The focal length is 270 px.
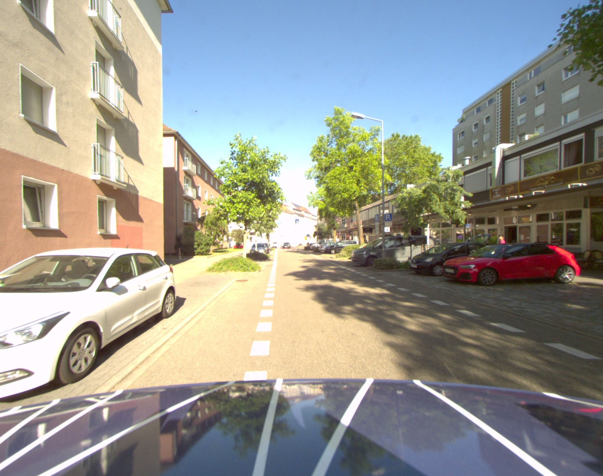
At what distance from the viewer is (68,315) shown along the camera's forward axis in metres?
2.82

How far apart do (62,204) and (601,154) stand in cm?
2229

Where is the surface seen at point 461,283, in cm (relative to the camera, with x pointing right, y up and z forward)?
(553, -162, 983)

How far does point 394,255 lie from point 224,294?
11.8 m

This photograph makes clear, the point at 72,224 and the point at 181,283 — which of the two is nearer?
the point at 72,224

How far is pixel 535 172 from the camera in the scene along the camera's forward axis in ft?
55.5

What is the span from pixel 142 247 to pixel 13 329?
1090 centimetres

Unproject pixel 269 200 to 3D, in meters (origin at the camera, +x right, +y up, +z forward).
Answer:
(-2.09, 2.36, 16.84)

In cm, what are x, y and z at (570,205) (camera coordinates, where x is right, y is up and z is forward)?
(1335, 162, 1461)

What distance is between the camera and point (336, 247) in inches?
1368

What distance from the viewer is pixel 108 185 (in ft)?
30.8

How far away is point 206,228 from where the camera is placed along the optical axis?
1173 inches

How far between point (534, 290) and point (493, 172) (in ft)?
43.5

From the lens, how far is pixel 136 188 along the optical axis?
1182 centimetres

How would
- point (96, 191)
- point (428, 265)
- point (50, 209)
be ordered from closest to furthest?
1. point (50, 209)
2. point (96, 191)
3. point (428, 265)

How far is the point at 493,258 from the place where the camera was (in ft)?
32.4

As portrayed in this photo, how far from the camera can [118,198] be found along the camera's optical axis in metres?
10.4

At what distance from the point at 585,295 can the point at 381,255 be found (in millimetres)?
9241

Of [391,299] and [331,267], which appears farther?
[331,267]

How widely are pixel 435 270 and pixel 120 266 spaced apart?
11.9 meters

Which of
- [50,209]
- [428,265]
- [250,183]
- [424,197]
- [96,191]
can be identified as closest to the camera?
[50,209]

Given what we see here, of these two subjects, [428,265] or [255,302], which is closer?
[255,302]

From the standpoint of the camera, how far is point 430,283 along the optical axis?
1114cm
